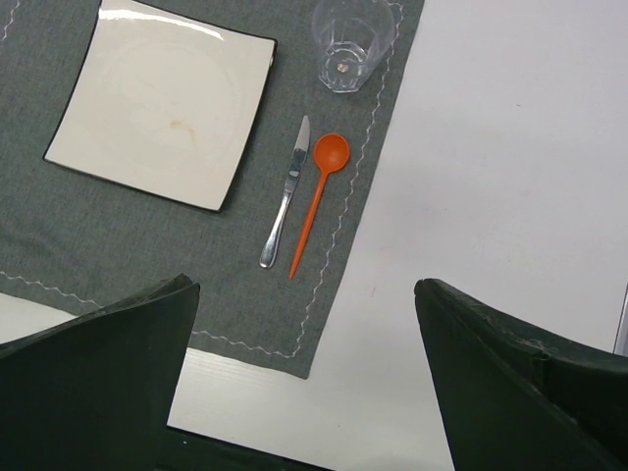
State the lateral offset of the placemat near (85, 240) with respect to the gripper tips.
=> Left 26.1 centimetres.
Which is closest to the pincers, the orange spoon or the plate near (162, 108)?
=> The orange spoon.
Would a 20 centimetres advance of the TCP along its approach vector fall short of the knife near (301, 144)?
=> Yep.
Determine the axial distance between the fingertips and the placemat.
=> 19.7 centimetres.
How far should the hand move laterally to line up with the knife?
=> Left 1.0 centimetres.
